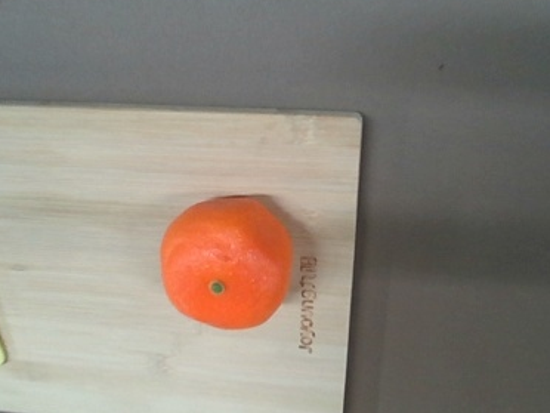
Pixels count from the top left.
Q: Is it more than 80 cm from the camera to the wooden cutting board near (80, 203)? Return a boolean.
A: false
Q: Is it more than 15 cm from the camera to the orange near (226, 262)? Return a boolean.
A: true
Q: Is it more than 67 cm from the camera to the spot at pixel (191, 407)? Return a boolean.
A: false
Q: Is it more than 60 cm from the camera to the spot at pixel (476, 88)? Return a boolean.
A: false
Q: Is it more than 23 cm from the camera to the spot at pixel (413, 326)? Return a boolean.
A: true
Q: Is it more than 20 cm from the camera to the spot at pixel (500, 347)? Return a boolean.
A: true
